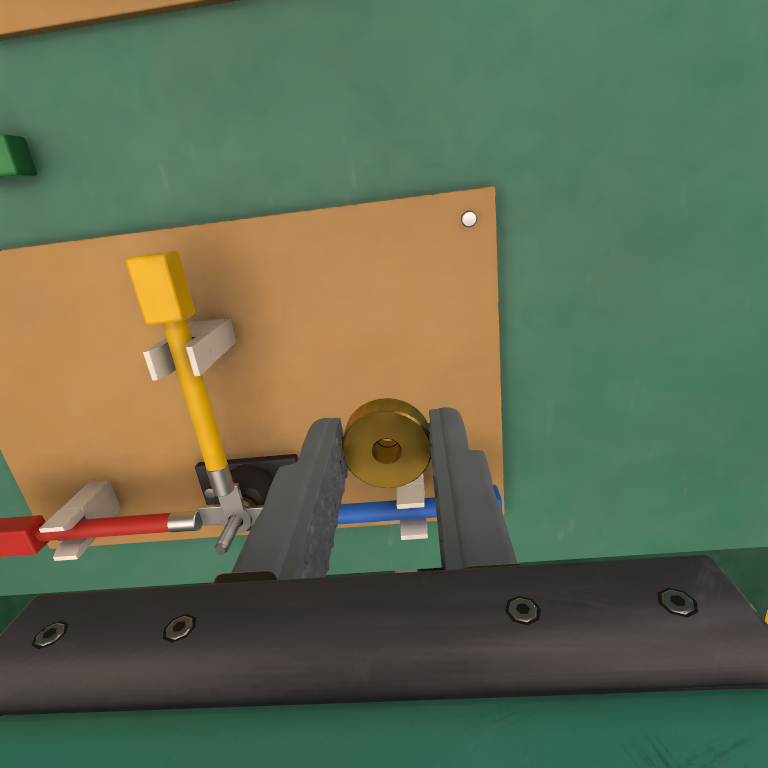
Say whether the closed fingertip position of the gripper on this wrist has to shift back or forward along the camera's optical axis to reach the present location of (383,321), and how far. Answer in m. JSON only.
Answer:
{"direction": "forward", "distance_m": 0.121}

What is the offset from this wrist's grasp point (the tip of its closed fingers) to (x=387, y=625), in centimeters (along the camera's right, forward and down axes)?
(-0.1, -9.8, 1.5)

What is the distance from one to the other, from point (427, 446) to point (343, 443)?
0.028 m

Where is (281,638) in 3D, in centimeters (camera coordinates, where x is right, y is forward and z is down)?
(-1.4, 6.6, 3.6)

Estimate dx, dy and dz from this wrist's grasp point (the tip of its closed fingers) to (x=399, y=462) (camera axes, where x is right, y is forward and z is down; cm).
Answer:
(0.4, -0.7, 0.7)

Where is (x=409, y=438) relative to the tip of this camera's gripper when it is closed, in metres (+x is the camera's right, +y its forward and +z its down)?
(0.007, -0.010, -0.001)

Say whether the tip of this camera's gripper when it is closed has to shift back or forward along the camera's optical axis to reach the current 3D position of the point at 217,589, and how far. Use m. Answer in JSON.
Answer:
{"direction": "back", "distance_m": 0.087}

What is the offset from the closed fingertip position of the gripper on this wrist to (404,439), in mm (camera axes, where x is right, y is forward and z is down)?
(5, -10, -1)

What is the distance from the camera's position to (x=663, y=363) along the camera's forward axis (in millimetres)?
296

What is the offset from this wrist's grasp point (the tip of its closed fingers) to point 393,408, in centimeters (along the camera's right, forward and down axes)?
(0.2, -1.2, -1.1)

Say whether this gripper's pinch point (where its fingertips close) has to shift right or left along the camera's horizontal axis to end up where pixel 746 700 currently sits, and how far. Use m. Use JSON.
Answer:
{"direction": "right", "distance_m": 0.039}

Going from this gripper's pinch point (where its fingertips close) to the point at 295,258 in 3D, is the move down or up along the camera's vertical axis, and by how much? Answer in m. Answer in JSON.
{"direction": "up", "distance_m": 0.092}

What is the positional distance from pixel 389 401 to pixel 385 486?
0.030 meters

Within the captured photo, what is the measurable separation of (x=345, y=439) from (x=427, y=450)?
2.7 centimetres

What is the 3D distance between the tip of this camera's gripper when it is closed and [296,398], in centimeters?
15.4

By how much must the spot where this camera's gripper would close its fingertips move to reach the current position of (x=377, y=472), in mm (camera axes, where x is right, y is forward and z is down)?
(-3, -5, 11)

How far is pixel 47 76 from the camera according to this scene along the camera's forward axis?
0.815 ft

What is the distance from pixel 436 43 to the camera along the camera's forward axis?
23.6 centimetres

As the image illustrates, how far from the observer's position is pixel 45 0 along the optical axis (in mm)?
229

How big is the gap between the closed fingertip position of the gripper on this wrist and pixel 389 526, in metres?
0.209
